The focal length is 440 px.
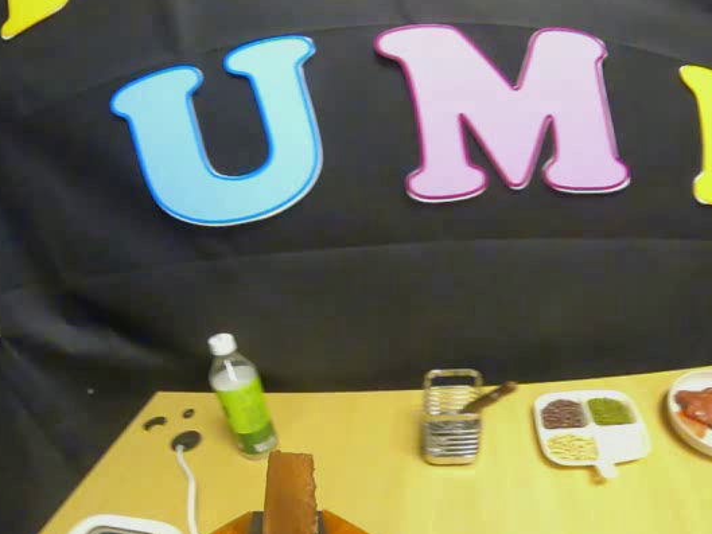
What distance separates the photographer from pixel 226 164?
64.6 cm

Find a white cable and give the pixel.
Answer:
(191, 488)

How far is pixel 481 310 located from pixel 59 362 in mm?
872

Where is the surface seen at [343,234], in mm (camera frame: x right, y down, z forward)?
(-17, -57, 669)

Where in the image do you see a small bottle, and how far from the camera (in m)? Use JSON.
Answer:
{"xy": [241, 397], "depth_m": 0.541}

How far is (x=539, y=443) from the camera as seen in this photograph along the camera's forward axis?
20.42 inches

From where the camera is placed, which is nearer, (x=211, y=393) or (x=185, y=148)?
(x=185, y=148)

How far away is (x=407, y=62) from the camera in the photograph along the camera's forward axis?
0.570m

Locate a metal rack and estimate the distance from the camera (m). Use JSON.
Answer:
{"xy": [452, 418], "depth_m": 0.511}

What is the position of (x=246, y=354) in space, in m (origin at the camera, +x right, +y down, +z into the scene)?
(-0.195, 0.178, 0.760)

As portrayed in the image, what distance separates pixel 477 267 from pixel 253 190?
36.4cm

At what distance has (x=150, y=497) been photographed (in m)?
0.485

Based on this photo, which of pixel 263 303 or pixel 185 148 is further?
pixel 263 303

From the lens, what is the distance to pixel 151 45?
58.3 cm

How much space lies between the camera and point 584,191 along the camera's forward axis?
1.986 feet

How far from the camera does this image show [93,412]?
0.846 m

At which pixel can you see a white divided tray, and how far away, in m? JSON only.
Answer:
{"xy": [591, 429], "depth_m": 0.495}

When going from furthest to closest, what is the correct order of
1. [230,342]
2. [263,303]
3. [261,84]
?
1. [263,303]
2. [261,84]
3. [230,342]

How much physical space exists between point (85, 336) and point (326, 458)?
0.594 metres

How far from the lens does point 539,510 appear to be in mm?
406

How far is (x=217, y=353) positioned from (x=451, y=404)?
32.0 centimetres
